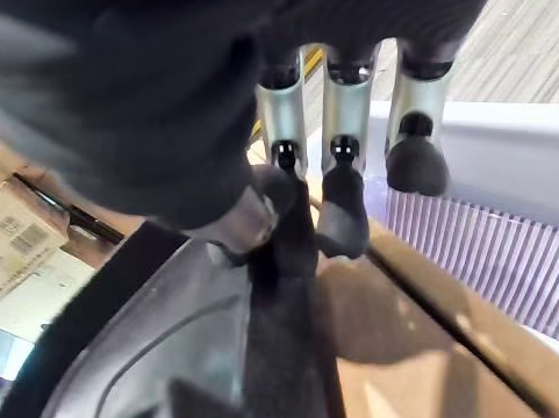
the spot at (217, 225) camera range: 9.0 cm.
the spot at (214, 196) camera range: 7.9 cm.
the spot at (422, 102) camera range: 11.2 cm.
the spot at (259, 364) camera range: 11.0 cm.
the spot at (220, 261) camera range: 12.8 cm.
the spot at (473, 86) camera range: 95.3 cm.
